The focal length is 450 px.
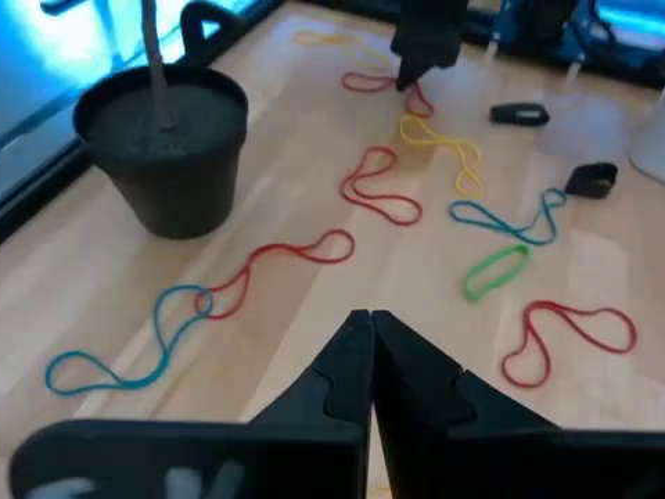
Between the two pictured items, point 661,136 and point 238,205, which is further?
point 661,136

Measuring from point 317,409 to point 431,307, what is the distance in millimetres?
295

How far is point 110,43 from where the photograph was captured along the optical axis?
2.215m

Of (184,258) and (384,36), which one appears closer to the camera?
(184,258)

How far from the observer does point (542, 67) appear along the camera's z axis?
60.1 centimetres

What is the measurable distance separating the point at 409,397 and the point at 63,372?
29.1 cm

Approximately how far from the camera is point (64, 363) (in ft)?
0.947

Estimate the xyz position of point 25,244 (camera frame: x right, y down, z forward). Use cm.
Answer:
(-24.5, -0.4, 34.6)

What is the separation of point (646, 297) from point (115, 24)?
8.972 feet

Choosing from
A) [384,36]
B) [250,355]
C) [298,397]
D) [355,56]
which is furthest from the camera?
[384,36]

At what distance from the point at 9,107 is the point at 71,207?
6.373 ft

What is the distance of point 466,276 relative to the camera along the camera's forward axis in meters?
0.366

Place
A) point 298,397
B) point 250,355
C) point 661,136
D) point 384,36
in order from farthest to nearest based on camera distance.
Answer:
point 384,36 → point 661,136 → point 250,355 → point 298,397

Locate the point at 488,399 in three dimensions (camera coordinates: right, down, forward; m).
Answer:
(0.022, 0.022, 0.065)

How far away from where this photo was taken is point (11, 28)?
223.5cm

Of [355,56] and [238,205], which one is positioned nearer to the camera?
[238,205]

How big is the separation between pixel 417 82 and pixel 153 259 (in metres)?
0.383

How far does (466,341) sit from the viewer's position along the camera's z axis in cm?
32.8

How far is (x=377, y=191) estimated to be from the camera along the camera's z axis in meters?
0.421

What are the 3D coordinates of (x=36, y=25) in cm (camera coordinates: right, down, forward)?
(-154.8, -117.1, 227.6)

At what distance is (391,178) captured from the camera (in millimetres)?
435

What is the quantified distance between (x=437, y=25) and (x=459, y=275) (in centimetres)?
26.2

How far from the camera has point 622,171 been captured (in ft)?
1.550
